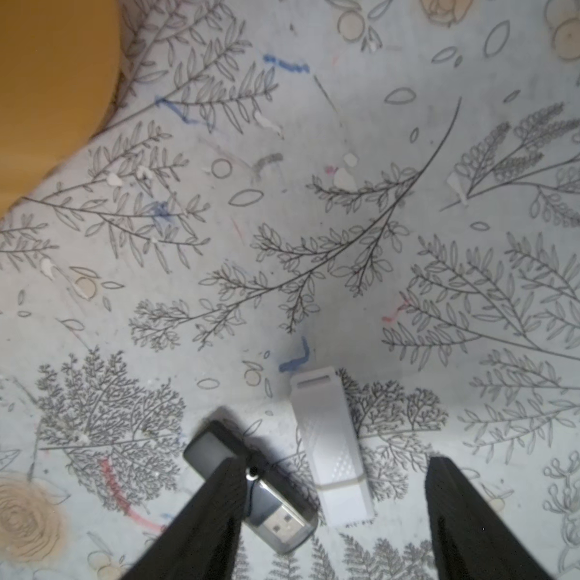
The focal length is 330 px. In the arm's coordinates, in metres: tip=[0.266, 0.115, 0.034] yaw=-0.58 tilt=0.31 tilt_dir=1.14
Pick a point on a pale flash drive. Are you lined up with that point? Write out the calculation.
Pale flash drive: pixel (335, 429)
Spot straight below the gripper: (340, 443)
Gap right in the picture ≈ -0.001 m
Gap up in the picture ≈ 0.005 m
Picture right, in the arm's axes = (cos(yaw), sin(yaw)) = (cos(-0.58), sin(-0.58)) = (0.836, -0.548)
Picture up, in the arm's axes = (-sin(yaw), cos(yaw)) = (0.548, 0.836)
Move = gap right × picture right + gap up × picture up = -0.001 × (0.836, -0.548) + 0.005 × (0.548, 0.836) = (0.002, 0.005) m
Goal = tip + move = (0.266, 0.115) + (0.002, 0.005) = (0.268, 0.120) m
Length of the move = √(0.002² + 0.005²) = 0.005 m
Lined up (within 0.02 m)? 0.005 < 0.02, so yes
